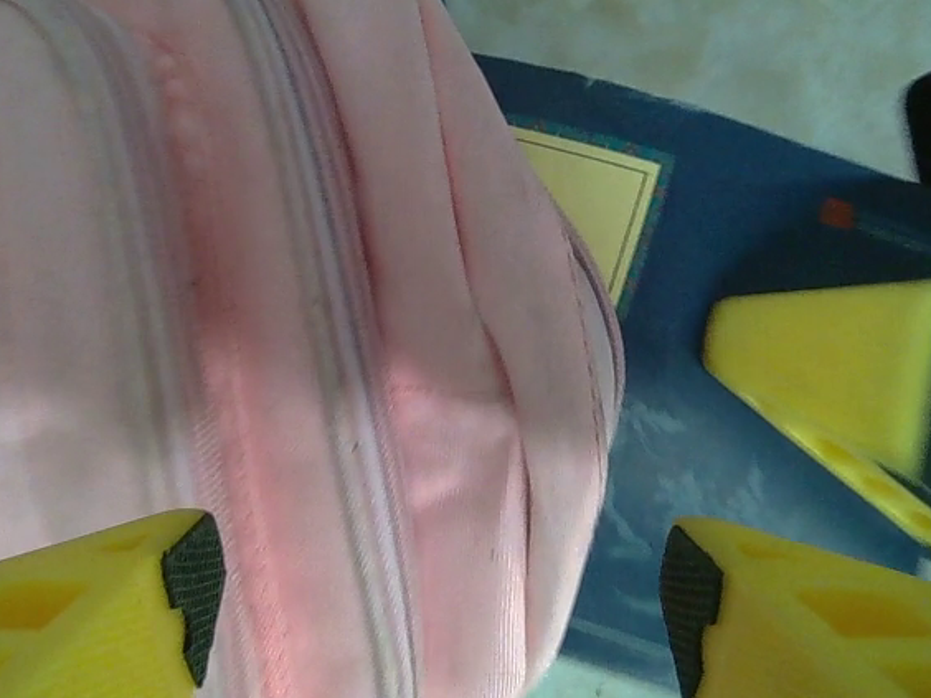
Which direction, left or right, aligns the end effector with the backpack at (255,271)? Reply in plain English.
The answer is left.
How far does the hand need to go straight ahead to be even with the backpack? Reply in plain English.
I'd say 1.9 in.
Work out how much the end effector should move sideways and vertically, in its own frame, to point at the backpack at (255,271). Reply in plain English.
Move the gripper 1.5 in left and 0.9 in up.
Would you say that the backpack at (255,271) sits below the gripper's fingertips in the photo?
No.
